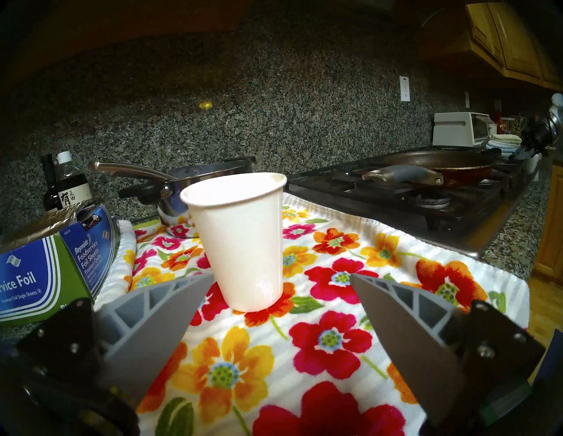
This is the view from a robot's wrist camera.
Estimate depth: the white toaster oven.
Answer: 86.9 cm
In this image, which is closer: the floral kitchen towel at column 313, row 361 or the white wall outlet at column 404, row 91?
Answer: the floral kitchen towel
